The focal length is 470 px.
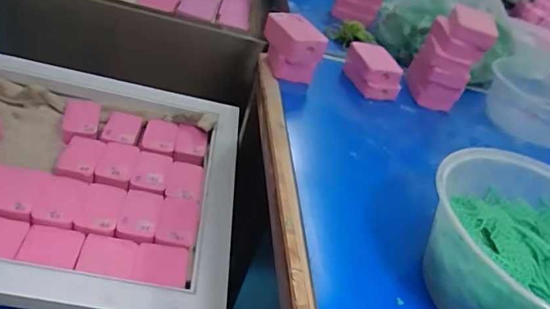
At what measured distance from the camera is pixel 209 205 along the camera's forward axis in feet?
1.880

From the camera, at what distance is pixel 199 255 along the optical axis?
1.706 ft

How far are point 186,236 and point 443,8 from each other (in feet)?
1.548

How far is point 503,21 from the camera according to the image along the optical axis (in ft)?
2.167

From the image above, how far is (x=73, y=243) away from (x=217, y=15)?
60.6cm

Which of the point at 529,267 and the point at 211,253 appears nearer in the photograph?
the point at 529,267

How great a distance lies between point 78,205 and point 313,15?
48.0cm

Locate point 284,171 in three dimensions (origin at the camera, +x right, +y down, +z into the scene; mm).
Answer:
(7, 15, 408)

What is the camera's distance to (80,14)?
877mm

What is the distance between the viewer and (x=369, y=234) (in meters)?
0.390

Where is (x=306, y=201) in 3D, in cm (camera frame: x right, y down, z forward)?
(2.5, 3.9, 39.2)

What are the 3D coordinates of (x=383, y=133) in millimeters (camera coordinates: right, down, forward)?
(115, -23, 514)

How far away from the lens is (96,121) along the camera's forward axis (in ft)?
2.176

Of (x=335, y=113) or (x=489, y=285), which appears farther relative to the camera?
(x=335, y=113)

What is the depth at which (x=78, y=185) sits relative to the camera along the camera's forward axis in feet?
1.821

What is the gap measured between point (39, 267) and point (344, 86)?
1.300ft

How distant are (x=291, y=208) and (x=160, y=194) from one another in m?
0.267

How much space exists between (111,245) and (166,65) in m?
0.503

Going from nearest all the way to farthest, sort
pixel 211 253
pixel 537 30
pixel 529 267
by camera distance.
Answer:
pixel 529 267 → pixel 211 253 → pixel 537 30

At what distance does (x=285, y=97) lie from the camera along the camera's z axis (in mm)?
522

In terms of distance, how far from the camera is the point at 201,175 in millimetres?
627

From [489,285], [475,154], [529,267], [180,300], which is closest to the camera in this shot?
[489,285]
